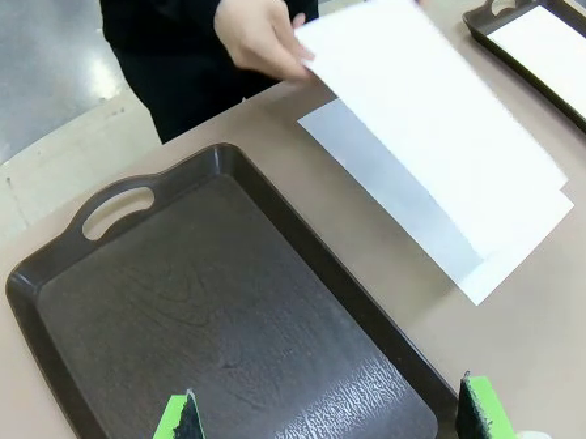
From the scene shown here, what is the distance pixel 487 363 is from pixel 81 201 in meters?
0.455

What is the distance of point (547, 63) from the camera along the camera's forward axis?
0.634 m

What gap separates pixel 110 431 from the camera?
38.0cm

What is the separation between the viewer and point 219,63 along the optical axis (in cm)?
70.1

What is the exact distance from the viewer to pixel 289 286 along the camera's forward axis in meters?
0.451

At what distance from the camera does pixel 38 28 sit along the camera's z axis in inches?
76.03

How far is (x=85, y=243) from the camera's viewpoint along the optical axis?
0.455m

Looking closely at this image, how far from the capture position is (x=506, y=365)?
1.403 feet

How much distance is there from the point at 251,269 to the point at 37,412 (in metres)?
0.263

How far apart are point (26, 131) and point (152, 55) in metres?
1.283

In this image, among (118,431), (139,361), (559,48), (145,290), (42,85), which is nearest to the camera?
(118,431)

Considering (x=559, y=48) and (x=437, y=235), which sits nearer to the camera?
(x=437, y=235)

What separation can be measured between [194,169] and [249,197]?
67 mm

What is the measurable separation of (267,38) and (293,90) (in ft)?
0.565

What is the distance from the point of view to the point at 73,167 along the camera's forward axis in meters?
1.556

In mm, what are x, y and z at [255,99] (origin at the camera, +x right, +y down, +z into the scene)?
(-46, -146, 563)

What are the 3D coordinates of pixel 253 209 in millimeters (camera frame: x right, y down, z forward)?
(-41, -10, 487)

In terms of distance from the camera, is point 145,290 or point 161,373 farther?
point 145,290

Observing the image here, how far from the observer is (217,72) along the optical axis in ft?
2.331

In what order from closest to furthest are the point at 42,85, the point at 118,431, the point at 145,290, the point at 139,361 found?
the point at 118,431 < the point at 139,361 < the point at 145,290 < the point at 42,85

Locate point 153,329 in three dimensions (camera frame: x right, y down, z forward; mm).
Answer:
(-133, 104, 426)

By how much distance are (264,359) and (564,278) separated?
13.63 inches

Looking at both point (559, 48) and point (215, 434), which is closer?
point (215, 434)
